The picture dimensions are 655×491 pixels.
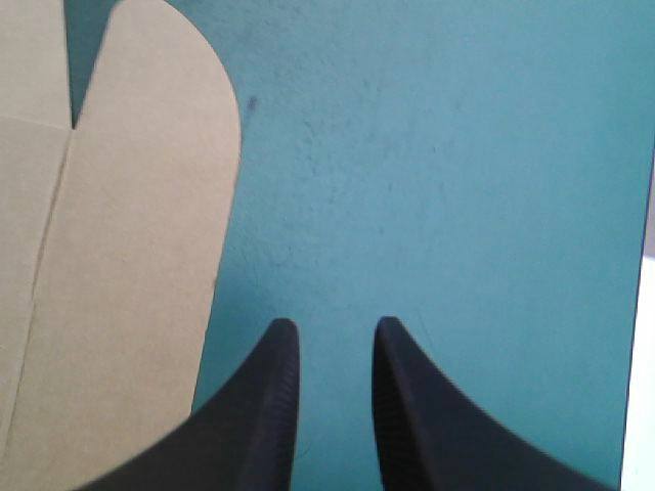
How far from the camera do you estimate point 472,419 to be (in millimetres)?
77

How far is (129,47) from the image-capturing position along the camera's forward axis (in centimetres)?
32.8

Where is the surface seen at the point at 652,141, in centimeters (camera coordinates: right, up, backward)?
(25.9, 6.4, -40.6)

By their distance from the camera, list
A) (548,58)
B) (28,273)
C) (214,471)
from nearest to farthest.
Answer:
1. (214,471)
2. (28,273)
3. (548,58)

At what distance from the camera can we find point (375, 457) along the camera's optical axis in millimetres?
333

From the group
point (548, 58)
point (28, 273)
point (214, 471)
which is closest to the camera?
point (214, 471)

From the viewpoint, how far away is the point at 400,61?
1.205 ft

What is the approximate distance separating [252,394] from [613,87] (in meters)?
0.42

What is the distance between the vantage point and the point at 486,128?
376mm

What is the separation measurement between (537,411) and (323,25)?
1.024ft

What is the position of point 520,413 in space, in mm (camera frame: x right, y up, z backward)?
(136, -135, -357)

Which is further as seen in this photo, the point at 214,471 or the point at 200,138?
the point at 200,138

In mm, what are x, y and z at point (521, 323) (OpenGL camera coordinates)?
(140, -73, -365)

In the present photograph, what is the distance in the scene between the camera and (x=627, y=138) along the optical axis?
0.40 metres

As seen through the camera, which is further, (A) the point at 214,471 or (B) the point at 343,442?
(B) the point at 343,442

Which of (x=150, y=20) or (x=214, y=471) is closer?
(x=214, y=471)

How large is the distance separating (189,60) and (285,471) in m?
0.29

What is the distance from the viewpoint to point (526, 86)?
38.7cm

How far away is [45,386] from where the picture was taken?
29.6cm

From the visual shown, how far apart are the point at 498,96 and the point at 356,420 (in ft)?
0.83

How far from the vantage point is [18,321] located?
29.7 centimetres

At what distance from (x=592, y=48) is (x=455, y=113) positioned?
0.13m

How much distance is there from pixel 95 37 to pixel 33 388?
0.22 metres
